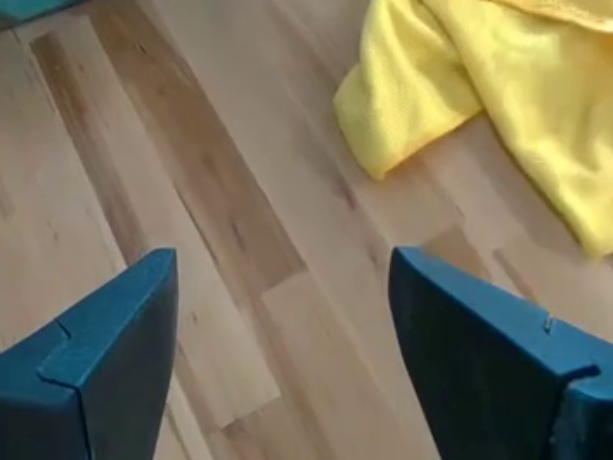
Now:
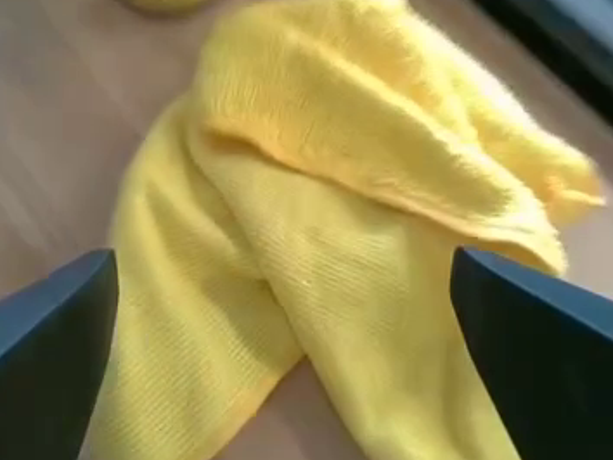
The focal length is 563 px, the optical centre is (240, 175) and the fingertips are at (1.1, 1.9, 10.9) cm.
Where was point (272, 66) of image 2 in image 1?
out of view
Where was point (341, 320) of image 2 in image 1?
[510, 84]
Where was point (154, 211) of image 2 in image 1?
[391, 18]
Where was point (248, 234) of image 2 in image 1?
[450, 34]
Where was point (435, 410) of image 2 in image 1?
[568, 144]
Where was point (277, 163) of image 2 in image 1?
out of view
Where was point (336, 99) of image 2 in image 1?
out of view
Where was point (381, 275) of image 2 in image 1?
[540, 60]
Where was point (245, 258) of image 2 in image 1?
[447, 48]
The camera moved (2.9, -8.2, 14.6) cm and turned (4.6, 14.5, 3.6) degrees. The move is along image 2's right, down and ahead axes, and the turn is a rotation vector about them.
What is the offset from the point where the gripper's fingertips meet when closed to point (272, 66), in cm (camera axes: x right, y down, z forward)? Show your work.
Same point in image 1: out of view, so can't triangulate
Estimated depth ≈ 22.9 cm
Right of the camera = (x - centre x) * depth / focal length = (272 - 240) * 22.9 / 563 = 1.3 cm
Down from the camera = (y - centre y) * depth / focal length = (66 - 175) * 22.9 / 563 = -4.4 cm
Offset = (right, down, depth) - fingertips = (1.3, -4.4, 22.9) - (1.1, 1.9, 10.9) = (0.2, -6.3, 12.0) cm
If I closed now, would that point be between the fingertips? no
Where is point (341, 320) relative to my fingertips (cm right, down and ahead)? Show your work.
Same point in image 1: (510, 84)
Lens distortion: small
Corrected for the turn = (510, 84) rotated by (-4.6, -14.5, -3.6) degrees = (345, 124)
Parallax in y = 124 - 320 = -196 px
Pixels from centre = 124 - 175 = -51 px
Depth = (focal length * move down - pixels from centre * move ahead) / parallax = (563 * (-8.2) - (-51) * 14.6) / (-196) = (-4616.6 - (-744.6)) / (-196) = -3872 / (-196) = 19.8 cm
Right of the camera = (x - centre x) * depth / focal length = (341 - 240) * 19.8 / 563 = 3.6 cm
Down from the camera = (y - centre y) * depth / focal length = (320 - 175) * 19.8 / 563 = 5.1 cm
Offset = (right, down, depth) - fingertips = (3.6, 5.1, 19.8) - (1.1, 1.9, 10.9) = (2.5, 3.2, 8.9) cm
If I closed now, would that point be between the fingertips? no
